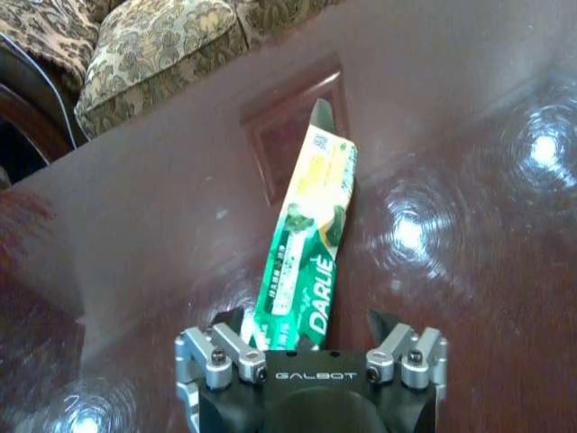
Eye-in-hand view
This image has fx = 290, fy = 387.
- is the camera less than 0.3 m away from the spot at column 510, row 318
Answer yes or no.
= Yes
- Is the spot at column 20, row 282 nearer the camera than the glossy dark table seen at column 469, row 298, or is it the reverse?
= glossy dark table seen at column 469, row 298
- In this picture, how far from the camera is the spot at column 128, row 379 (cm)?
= 27.9
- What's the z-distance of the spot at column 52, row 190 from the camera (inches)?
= 19.3
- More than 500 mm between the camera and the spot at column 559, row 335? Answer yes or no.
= No
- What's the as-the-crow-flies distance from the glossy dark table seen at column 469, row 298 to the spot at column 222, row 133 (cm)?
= 35.3
